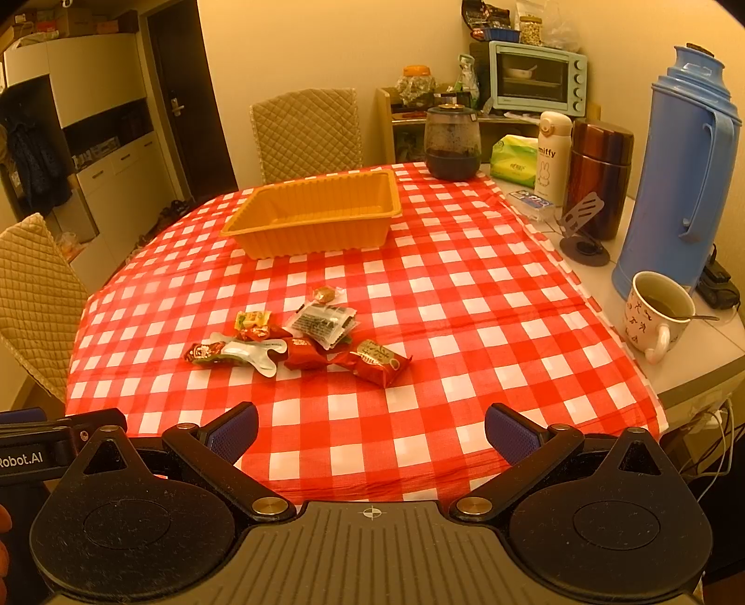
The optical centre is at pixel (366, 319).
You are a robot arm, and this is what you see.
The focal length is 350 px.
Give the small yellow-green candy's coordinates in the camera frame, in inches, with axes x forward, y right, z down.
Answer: 16.0, -5.7, 0.0
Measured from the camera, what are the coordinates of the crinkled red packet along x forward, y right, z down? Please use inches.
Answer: 12.6, 0.3, 1.4
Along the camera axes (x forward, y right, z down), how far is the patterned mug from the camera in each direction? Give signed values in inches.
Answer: 10.4, 11.4, -0.2
